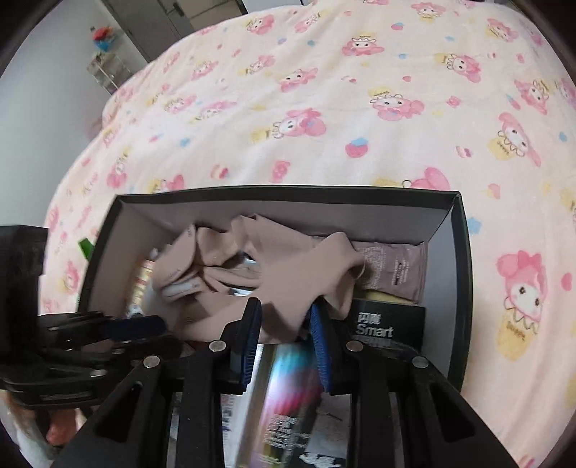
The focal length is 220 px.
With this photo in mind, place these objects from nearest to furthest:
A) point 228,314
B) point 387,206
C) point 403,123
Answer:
point 387,206, point 228,314, point 403,123

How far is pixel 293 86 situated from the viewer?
30.5cm

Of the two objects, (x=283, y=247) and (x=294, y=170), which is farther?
(x=294, y=170)

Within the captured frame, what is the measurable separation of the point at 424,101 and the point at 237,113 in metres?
0.287

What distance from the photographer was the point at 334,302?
11.6cm

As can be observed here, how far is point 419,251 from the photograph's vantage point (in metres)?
0.135

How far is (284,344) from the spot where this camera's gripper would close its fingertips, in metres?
0.037

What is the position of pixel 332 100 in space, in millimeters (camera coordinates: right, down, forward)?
(70, -203, 266)

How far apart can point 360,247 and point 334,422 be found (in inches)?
4.88

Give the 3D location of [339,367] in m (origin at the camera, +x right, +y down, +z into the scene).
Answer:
(0.020, 0.045, 0.068)

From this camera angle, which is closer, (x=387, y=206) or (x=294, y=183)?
(x=387, y=206)

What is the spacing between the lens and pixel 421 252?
134 millimetres

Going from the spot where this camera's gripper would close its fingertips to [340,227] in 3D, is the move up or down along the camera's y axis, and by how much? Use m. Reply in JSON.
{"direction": "up", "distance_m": 0.045}

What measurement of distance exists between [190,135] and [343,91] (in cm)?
24.9

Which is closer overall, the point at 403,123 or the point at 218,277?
the point at 218,277

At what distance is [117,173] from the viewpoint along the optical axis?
1.119 ft

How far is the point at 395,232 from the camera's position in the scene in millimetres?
131

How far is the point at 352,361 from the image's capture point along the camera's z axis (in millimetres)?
69

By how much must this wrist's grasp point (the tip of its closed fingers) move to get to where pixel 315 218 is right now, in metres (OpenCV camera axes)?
(0.019, -0.050, 0.009)

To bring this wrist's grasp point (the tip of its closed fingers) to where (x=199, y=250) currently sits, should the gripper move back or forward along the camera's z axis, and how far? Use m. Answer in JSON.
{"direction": "forward", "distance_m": 0.042}

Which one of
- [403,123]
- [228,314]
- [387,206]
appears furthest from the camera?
[403,123]

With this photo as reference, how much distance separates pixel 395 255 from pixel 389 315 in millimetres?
42

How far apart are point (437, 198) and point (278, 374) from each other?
0.149 meters

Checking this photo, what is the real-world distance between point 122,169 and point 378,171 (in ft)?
1.470

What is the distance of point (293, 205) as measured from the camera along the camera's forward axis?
13.0 cm

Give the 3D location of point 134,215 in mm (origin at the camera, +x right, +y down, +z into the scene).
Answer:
(-159, -27, 194)

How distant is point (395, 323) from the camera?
124 millimetres
